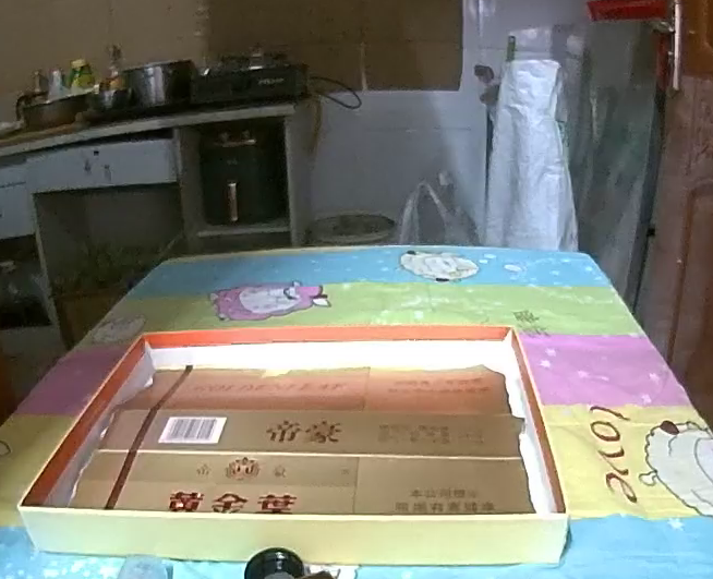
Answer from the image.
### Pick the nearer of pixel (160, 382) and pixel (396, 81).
pixel (160, 382)

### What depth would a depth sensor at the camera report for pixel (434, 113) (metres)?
2.3

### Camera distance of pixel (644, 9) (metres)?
1.5

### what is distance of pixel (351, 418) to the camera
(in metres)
0.4

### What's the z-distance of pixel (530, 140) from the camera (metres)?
1.6

